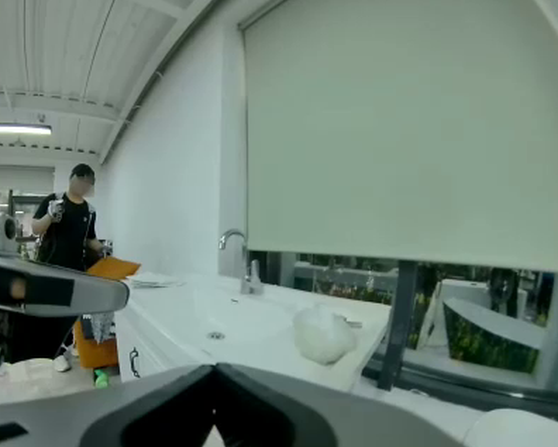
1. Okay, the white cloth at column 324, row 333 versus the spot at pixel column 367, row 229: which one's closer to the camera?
the white cloth at column 324, row 333
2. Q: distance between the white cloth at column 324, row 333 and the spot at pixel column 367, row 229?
about 51 centimeters
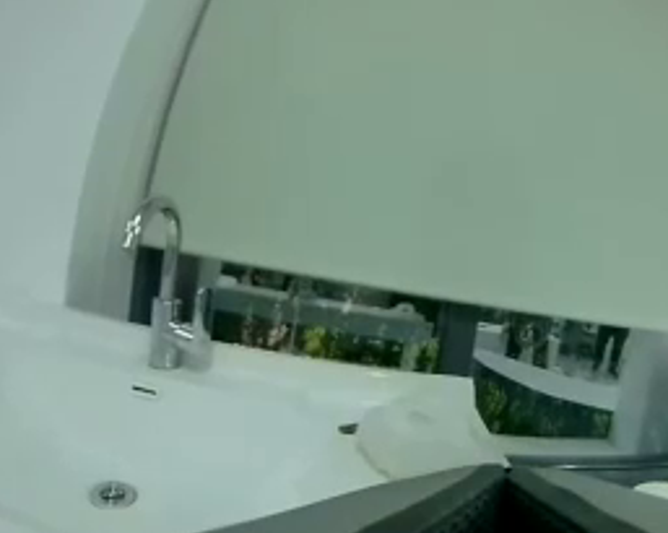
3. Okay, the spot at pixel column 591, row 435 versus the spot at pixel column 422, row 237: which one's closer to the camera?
the spot at pixel column 422, row 237
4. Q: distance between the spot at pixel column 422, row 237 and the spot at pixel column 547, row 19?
about 64 centimeters
